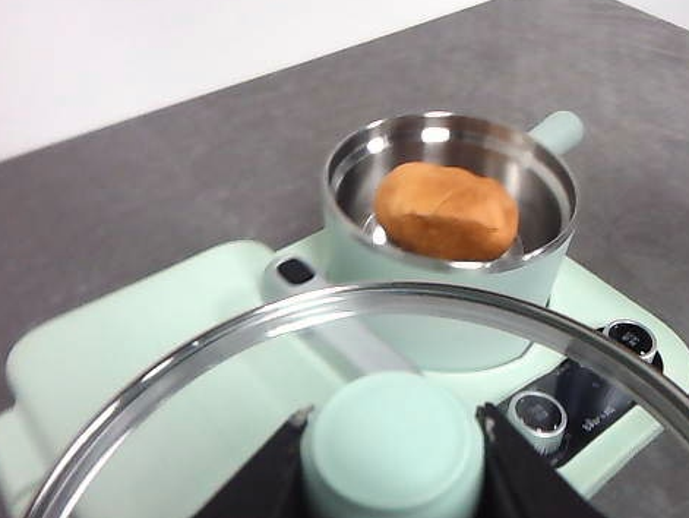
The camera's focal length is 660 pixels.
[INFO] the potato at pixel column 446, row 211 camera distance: 15.5 inches
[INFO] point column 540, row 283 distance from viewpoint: 14.9 inches
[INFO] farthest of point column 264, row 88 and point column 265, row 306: point column 264, row 88
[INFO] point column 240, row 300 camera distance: 16.1 inches
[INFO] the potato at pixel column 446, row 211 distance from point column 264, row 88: 17.0 inches
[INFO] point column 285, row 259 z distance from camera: 14.8 inches
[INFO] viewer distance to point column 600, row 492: 16.0 inches
